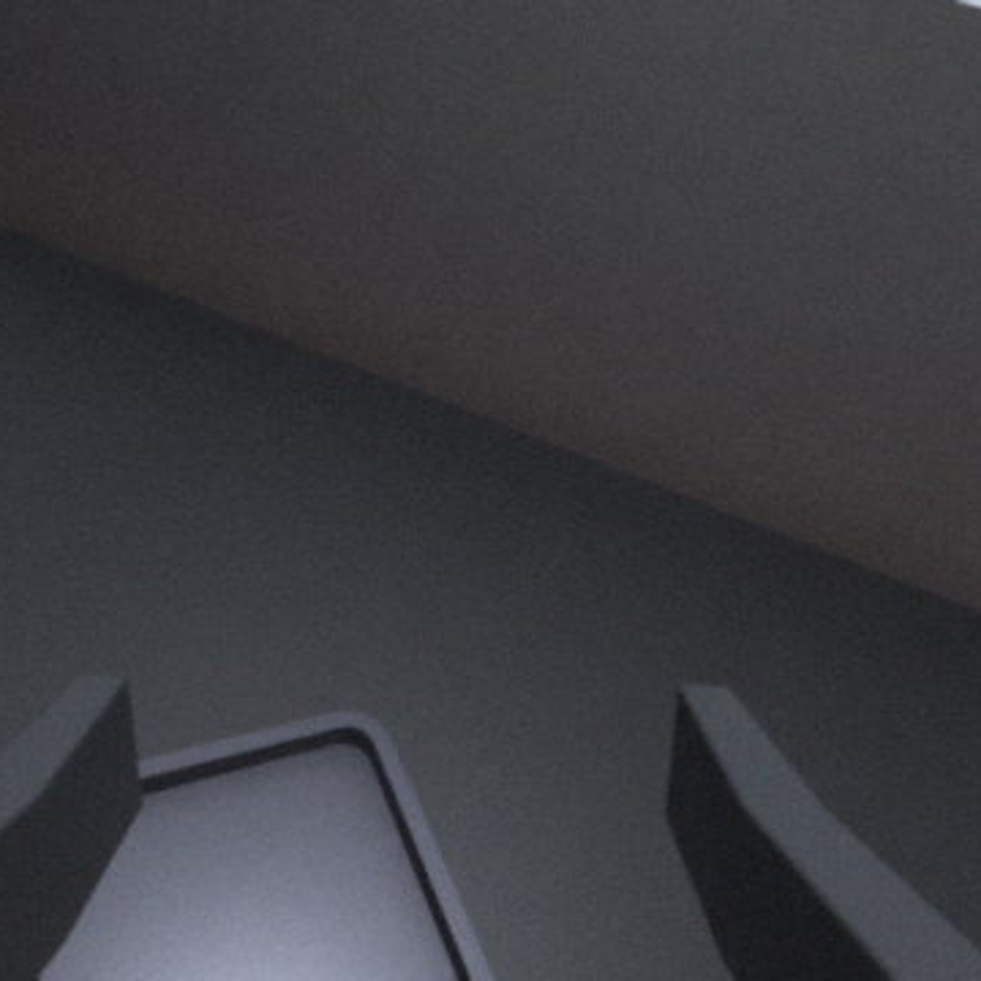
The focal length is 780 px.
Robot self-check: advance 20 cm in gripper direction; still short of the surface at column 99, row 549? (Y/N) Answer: Y
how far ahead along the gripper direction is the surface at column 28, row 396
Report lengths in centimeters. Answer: 37.0
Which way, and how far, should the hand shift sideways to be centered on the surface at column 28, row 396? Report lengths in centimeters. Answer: left by 25.2
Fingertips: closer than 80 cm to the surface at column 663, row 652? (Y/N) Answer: Y
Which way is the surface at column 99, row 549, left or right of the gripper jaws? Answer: left
